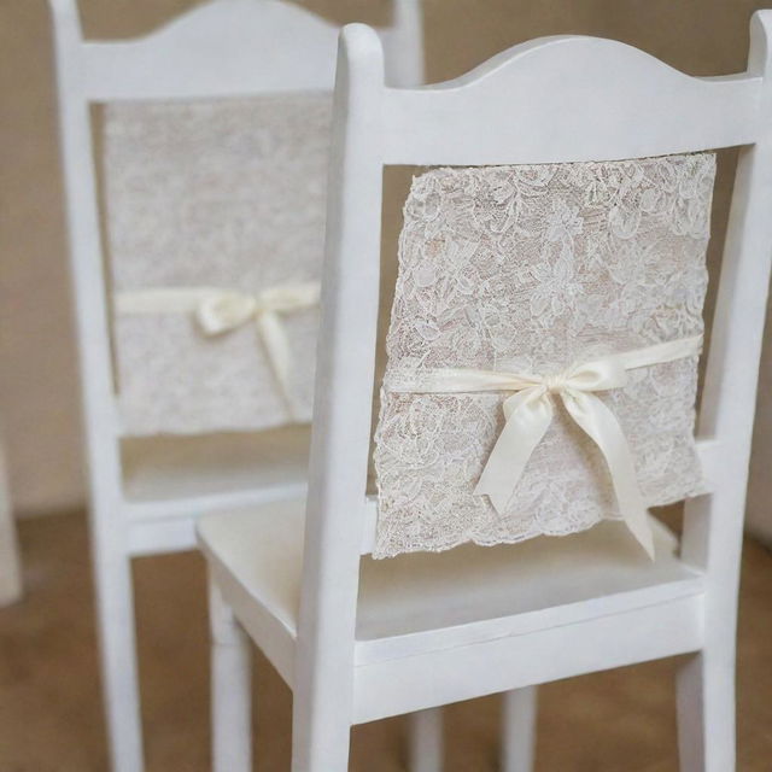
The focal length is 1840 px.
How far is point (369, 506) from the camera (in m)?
1.672
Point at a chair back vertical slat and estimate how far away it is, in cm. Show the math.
Pixel: (341, 398)
Edges: (323, 766), (360, 24)
Apparent span = sqrt((360 - 323)**2 + (766 - 24)**2) = 743 px
Real span ~ 65.3 cm
Distance from the camera = focal length * real span / apparent span = 1840 * 65.3 / 743 = 161.7 cm
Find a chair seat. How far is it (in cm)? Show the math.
Pixel: (440, 583)
Edges: (216, 579), (701, 586)
Apparent span = sqrt((701 - 216)**2 + (586 - 579)**2) = 485 px
Real span ~ 48.9 cm
Distance from the camera = focal length * real span / apparent span = 1840 * 48.9 / 485 = 185.5 cm
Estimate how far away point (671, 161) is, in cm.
167.8
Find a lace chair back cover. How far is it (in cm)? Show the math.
Pixel: (539, 320)
Edges: (434, 548), (630, 161)
Apparent span = sqrt((630 - 434)**2 + (548 - 161)**2) = 434 px
Real span ~ 39.5 cm
Distance from the camera = focal length * real span / apparent span = 1840 * 39.5 / 434 = 167.5 cm
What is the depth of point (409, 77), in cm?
231.9
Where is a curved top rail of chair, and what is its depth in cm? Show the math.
Pixel: (567, 106)
Edges: (386, 113), (759, 103)
Apparent span = sqrt((759 - 386)**2 + (113 - 103)**2) = 373 px
Real span ~ 32.5 cm
Distance from the camera = focal length * real span / apparent span = 1840 * 32.5 / 373 = 160.3 cm
